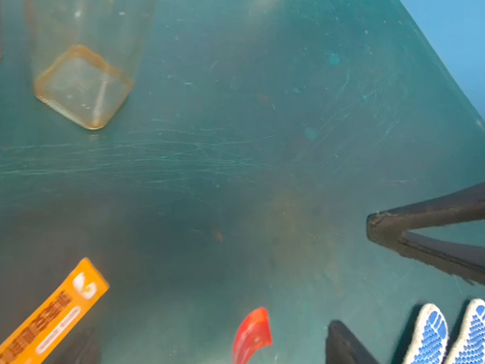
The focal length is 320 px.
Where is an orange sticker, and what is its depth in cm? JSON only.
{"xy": [27, 347], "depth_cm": 16.1}
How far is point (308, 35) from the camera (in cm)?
36.0
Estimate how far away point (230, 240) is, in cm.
22.7
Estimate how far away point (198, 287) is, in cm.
20.6
